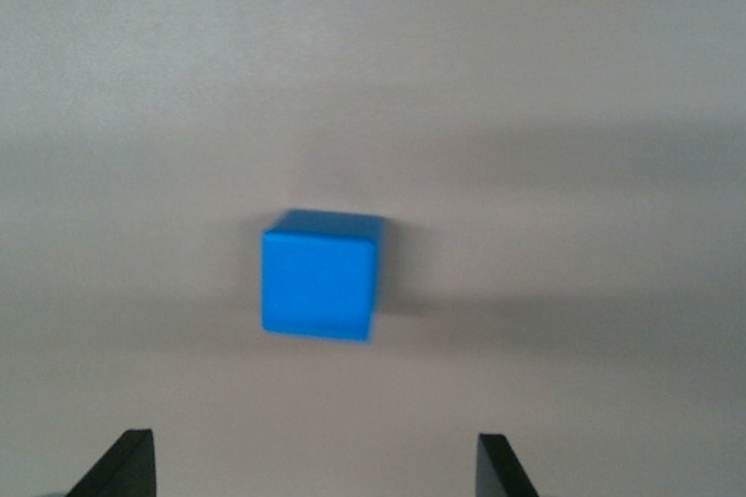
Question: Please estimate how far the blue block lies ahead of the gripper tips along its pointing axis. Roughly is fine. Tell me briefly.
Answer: Something like 75 mm.

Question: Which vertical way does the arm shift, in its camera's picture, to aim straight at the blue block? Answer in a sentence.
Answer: Camera frame says up.

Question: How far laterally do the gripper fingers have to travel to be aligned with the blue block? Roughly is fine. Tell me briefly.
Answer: Probably 4 mm left.

